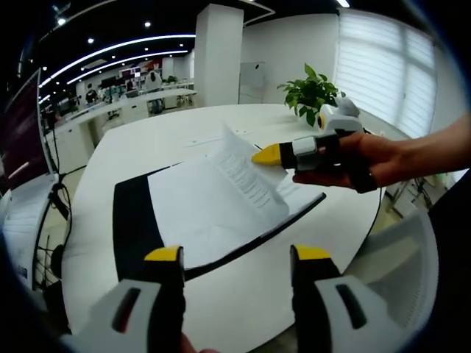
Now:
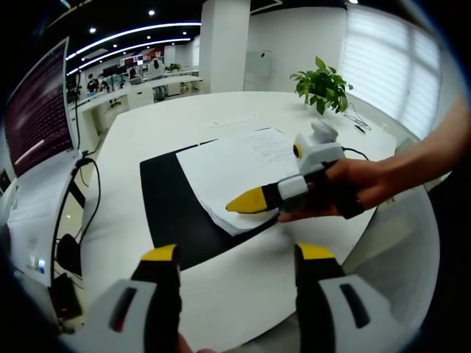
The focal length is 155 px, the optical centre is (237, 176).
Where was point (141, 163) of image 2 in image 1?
[116, 185]
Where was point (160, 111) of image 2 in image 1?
[146, 128]
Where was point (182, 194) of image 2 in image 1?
[145, 220]
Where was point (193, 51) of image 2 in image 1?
[191, 64]
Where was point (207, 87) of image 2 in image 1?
[202, 101]
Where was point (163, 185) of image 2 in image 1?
[130, 209]
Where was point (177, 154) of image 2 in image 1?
[149, 176]
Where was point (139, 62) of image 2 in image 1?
[136, 75]
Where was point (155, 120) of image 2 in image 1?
[138, 139]
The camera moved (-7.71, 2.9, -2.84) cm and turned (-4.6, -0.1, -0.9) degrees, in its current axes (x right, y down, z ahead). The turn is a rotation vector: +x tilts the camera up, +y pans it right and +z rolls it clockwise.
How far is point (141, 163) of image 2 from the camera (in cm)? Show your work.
Match in image 1: (116, 185)
Lens distortion: too large to triangulate
Depth ≈ 37.8 cm
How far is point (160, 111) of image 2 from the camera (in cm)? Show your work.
Match in image 1: (146, 128)
Lens distortion: too large to triangulate
Depth ≈ 72.6 cm
